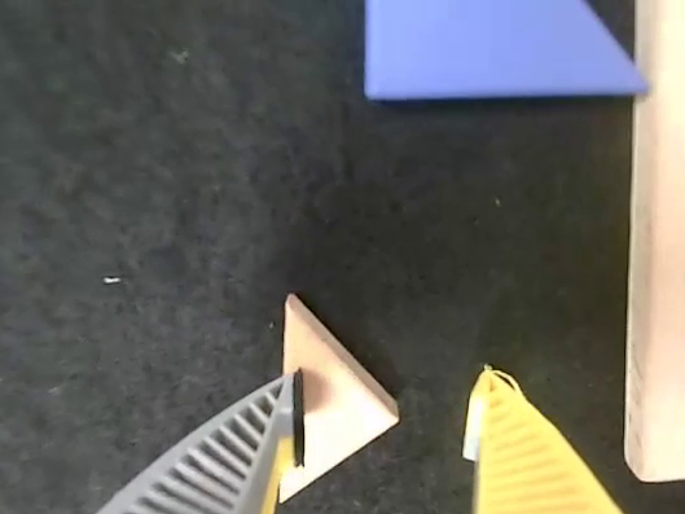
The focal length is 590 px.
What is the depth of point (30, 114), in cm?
10.8
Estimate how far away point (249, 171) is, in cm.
11.2
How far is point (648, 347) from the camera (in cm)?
11.7
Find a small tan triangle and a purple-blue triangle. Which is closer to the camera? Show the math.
Small tan triangle: pixel (348, 408), depth ≈ 12.5 cm
Purple-blue triangle: pixel (429, 48), depth ≈ 9.8 cm
Comparison: 9.8 < 12.5
Answer: purple-blue triangle
